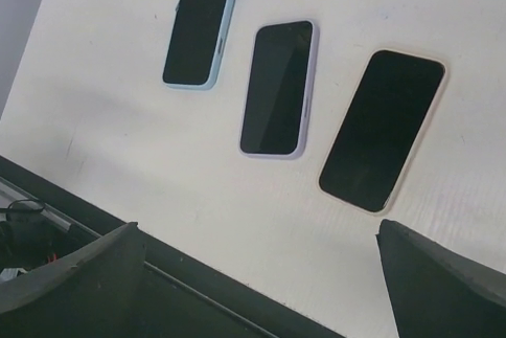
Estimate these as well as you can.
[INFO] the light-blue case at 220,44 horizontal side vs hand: Left
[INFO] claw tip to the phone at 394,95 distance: 27 cm
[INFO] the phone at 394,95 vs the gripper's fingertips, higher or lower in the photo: Higher
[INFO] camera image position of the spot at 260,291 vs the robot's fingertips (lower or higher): Lower
